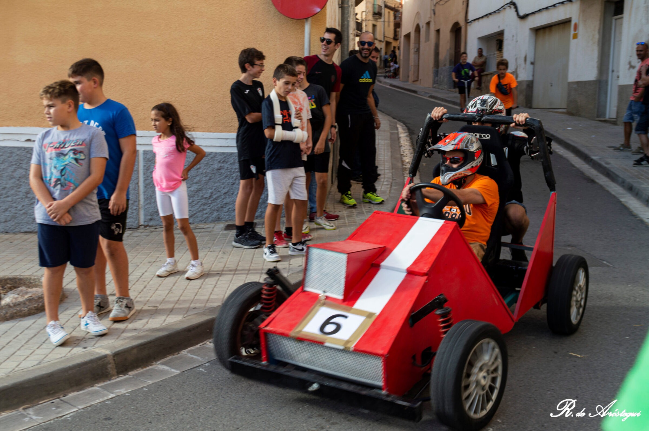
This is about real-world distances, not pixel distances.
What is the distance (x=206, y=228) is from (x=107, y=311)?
2.70 metres

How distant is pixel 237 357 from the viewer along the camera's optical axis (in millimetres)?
3203

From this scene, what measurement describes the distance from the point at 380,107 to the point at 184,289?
52.3 feet

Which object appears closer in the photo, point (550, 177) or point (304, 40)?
point (550, 177)

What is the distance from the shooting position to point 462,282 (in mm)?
3264

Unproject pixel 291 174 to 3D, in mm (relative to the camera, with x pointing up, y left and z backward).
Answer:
(404, 322, -5785)

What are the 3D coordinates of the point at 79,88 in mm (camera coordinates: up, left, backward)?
(886, 1706, -4105)

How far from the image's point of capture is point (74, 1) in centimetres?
691

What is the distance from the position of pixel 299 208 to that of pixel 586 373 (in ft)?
10.2

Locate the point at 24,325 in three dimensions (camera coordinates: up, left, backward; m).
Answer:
(-0.79, 2.16, -4.24)

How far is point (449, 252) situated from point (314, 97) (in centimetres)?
362

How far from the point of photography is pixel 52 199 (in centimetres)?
374

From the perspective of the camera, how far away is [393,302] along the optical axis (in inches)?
118

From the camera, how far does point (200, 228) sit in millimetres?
7102

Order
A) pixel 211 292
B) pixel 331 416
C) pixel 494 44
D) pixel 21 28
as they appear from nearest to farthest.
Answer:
1. pixel 331 416
2. pixel 211 292
3. pixel 21 28
4. pixel 494 44

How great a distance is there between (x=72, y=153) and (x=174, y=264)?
1.84 metres

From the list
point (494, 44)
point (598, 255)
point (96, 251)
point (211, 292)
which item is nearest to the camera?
point (96, 251)

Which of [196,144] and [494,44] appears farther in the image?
[494,44]

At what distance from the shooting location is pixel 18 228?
7074mm

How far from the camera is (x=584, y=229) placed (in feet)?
22.4

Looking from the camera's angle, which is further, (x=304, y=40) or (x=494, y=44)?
(x=494, y=44)

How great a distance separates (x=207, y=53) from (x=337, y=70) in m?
1.59

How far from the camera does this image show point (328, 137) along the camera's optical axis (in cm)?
689
